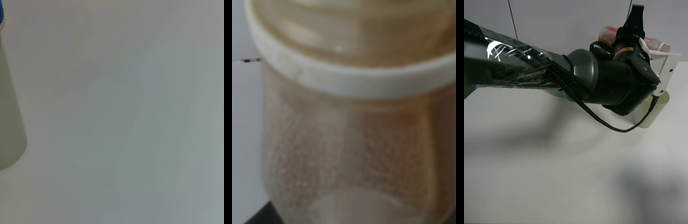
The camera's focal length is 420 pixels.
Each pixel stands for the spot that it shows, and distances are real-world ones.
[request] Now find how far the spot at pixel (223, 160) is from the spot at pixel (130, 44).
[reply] That's roughly 16.2 cm.
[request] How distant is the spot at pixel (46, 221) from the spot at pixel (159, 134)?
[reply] The distance is about 12.2 cm.
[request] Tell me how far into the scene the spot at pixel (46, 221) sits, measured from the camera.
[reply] The camera is 34.0 cm from the spot at pixel (46, 221).
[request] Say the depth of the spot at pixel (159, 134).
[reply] Close to 38.0 cm.
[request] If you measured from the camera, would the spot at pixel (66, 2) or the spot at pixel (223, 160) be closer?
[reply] The spot at pixel (223, 160).
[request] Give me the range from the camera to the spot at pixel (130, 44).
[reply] Maybe 44.4 cm.
